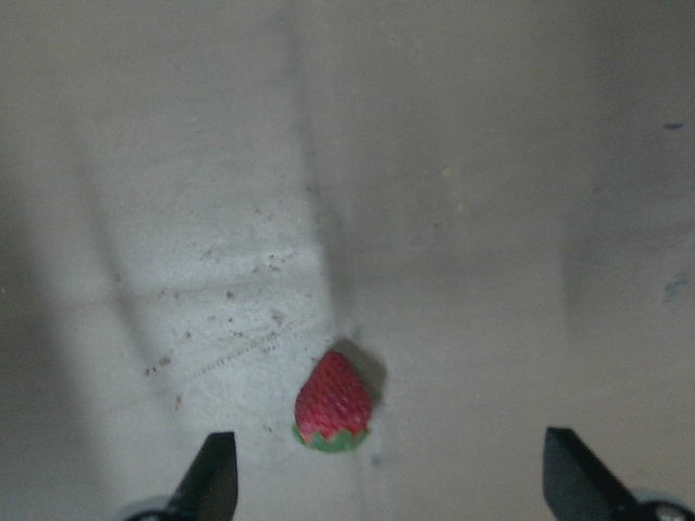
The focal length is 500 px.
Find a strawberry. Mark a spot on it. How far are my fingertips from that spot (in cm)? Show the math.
Where the fingertips would meet: at (388, 445), depth: about 16.0 cm
Strawberry: at (333, 404), depth: about 19.3 cm
Forward = object depth - fingertip depth = 19.3 - 16.0 = 3.3 cm
Right of the fingertips: about -1.9 cm
Down from the fingertips: about -0.3 cm
Straight-line distance = sqrt(forward^2 + right^2 + down^2) = sqrt(3.3^2 + (-1.9)^2 + (-0.3)^2) = 3.8 cm
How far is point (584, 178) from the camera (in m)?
0.188
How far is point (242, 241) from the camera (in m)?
0.199
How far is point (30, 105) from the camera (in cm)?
19.3
